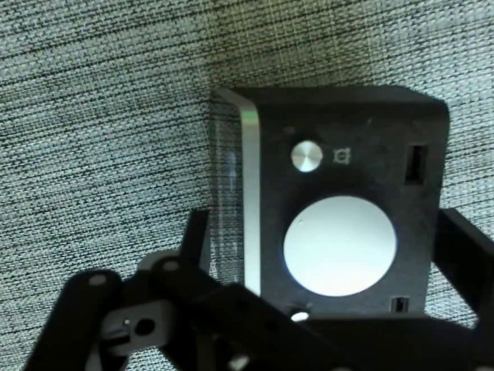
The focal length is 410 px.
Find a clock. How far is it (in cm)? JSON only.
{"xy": [349, 184], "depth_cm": 14.3}
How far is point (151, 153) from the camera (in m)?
0.205
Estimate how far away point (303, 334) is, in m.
0.079
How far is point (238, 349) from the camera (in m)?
0.085
